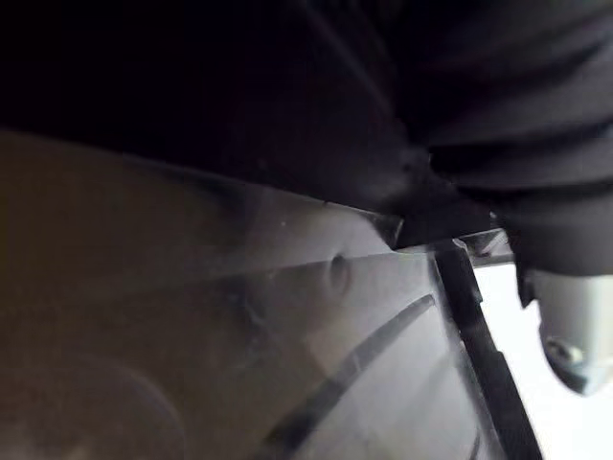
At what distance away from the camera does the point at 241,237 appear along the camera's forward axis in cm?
8.8

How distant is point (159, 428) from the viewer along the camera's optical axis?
2.89 inches

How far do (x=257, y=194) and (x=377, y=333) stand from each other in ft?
0.352

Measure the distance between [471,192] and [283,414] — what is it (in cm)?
9.4

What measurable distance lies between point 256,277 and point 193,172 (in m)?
0.037

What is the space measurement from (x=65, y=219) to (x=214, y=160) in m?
0.041

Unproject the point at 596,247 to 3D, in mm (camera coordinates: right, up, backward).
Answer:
(89, 0, -94)

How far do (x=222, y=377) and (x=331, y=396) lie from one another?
2.69 inches

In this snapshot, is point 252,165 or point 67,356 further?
point 252,165

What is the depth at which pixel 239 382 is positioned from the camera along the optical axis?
3.13 inches

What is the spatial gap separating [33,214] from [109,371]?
37mm

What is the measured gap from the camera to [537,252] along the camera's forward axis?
108 millimetres

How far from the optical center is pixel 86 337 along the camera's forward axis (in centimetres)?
6.4

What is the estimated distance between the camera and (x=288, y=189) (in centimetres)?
11.1

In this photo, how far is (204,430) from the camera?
77 millimetres

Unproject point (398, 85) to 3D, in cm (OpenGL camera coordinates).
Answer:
(2.4, 4.6, -8.5)

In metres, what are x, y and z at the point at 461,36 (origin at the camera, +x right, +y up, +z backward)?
(0.033, 0.047, -0.068)

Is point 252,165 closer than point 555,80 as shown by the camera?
No

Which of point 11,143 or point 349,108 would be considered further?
point 349,108

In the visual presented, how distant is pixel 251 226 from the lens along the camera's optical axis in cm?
9.1

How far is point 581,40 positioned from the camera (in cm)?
6.1
